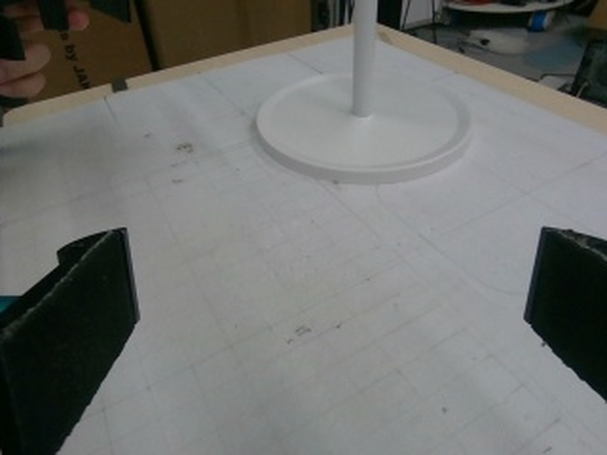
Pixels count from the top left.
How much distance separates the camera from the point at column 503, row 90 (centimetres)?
45.3
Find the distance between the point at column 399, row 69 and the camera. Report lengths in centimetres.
51.0
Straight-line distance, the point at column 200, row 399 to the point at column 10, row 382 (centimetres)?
16.8
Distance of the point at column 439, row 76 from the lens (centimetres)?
48.6
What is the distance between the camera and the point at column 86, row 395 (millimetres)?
70
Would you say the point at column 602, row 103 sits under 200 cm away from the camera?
Yes
